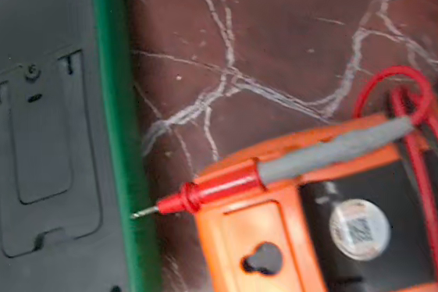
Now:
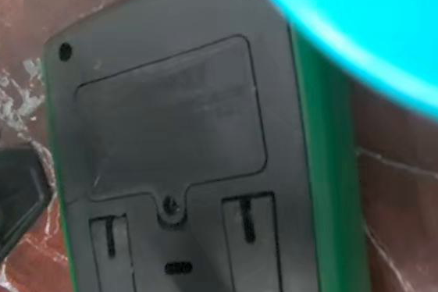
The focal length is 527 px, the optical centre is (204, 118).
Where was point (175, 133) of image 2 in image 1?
[35, 33]
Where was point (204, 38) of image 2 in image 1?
out of view
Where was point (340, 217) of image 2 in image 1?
[113, 58]
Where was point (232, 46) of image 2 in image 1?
out of view
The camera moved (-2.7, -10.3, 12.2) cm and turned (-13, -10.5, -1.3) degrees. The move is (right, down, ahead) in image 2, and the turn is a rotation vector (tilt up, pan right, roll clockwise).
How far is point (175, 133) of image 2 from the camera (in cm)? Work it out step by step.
Same point in image 1: (35, 33)
Lens distortion: small, but non-square pixels can throw off triangulation
Estimated depth ≈ 13.4 cm
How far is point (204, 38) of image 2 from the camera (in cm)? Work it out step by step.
Same point in image 1: out of view, so can't triangulate
Estimated depth ≈ 13.0 cm
